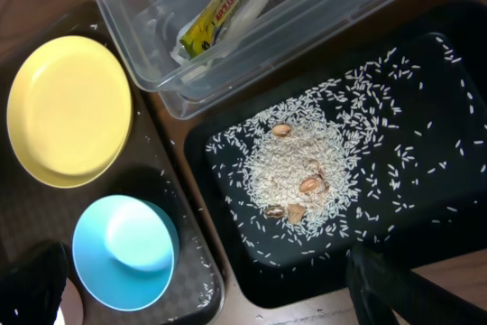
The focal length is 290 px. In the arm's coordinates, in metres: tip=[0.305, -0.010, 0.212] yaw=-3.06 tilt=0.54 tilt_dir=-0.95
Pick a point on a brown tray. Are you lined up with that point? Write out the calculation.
Brown tray: at (28, 211)
Where the gripper would land: (265, 200)
Gap right in the picture ≈ -0.315 m
Gap up in the picture ≈ -0.027 m
Picture right, in the arm's axes = (cos(yaw), sin(yaw)) = (cos(-3.06), sin(-3.06)) = (-0.997, -0.082)
Picture up, in the arm's axes = (-sin(yaw), cos(yaw)) = (0.082, -0.997)
Move = gap right × picture right + gap up × picture up = -0.315 × (-0.997, -0.082) + (-0.027) × (0.082, -0.997) = (0.312, 0.053) m
Target = tip + move = (0.305, -0.010) + (0.312, 0.053) = (0.617, 0.043) m
Distance to move = √(0.312² + 0.053²) = 0.316 m
Lined up (within 0.02 m)? 0.316 ≥ 0.02, so no
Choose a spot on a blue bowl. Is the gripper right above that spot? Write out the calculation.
Blue bowl: at (126, 243)
Where the gripper would land: (265, 200)
Gap right in the picture ≈ -0.162 m
Gap up in the picture ≈ -0.056 m
Picture right, in the arm's axes = (cos(yaw), sin(yaw)) = (cos(-3.06), sin(-3.06)) = (-0.997, -0.082)
Picture up, in the arm's axes = (-sin(yaw), cos(yaw)) = (0.082, -0.997)
Move = gap right × picture right + gap up × picture up = -0.162 × (-0.997, -0.082) + (-0.056) × (0.082, -0.997) = (0.157, 0.069) m
Target = tip + move = (0.305, -0.010) + (0.157, 0.069) = (0.462, 0.059) m
Distance to move = √(0.157² + 0.069²) = 0.171 m
Lined up (within 0.02 m)? 0.171 ≥ 0.02, so no
